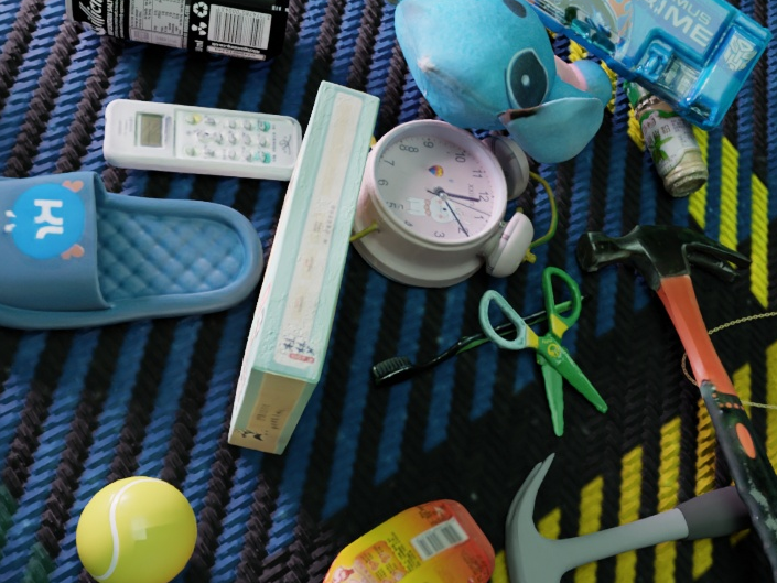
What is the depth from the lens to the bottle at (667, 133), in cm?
83.8
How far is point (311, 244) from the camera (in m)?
0.610
